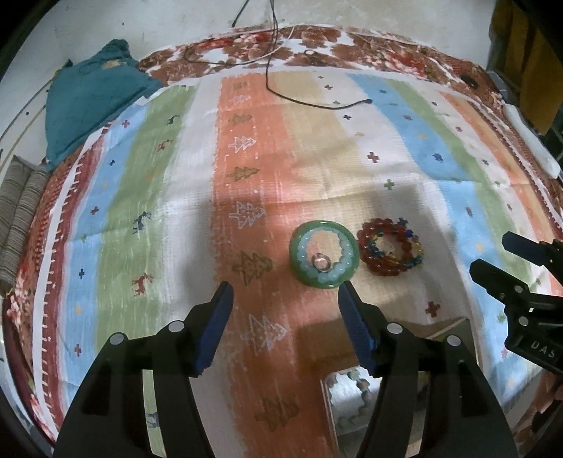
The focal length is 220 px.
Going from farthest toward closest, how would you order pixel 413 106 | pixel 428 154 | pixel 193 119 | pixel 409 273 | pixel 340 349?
pixel 413 106
pixel 193 119
pixel 428 154
pixel 409 273
pixel 340 349

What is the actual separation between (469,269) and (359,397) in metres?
0.215

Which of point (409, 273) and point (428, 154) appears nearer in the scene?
point (409, 273)

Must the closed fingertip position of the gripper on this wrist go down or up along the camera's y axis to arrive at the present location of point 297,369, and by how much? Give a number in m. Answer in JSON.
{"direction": "down", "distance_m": 0.092}

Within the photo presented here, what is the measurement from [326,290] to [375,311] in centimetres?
12.6

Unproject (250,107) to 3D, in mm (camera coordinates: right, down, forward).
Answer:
(-64, -230, 348)

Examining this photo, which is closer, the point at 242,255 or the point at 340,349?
the point at 340,349

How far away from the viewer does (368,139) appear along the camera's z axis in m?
0.310

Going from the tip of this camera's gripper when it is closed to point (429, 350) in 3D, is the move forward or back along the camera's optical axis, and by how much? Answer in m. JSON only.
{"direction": "back", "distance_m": 0.069}

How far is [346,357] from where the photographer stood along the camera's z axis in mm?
179

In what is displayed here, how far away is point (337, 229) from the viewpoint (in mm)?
241

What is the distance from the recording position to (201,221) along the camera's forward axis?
0.240m

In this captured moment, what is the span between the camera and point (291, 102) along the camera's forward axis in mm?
356

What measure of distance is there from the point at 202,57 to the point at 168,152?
46.3cm

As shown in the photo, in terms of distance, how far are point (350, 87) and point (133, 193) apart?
481mm

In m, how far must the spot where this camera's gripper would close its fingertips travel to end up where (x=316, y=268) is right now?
0.095

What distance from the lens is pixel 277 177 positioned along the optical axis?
0.271 meters

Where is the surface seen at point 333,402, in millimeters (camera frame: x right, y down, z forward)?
(45, 158, 152)

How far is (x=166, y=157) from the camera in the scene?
0.293 m

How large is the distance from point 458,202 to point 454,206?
1.7 centimetres

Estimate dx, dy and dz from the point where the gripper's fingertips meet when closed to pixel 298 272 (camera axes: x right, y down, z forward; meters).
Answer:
(0.014, 0.006, 0.087)

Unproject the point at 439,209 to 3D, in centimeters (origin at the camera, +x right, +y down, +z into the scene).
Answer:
(21.7, -3.3, 24.8)

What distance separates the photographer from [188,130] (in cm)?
32.3

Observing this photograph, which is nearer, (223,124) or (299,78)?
(223,124)

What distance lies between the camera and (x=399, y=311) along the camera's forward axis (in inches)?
7.81

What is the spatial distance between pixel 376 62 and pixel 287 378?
822mm

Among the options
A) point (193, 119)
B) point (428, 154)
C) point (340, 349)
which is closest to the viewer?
point (340, 349)
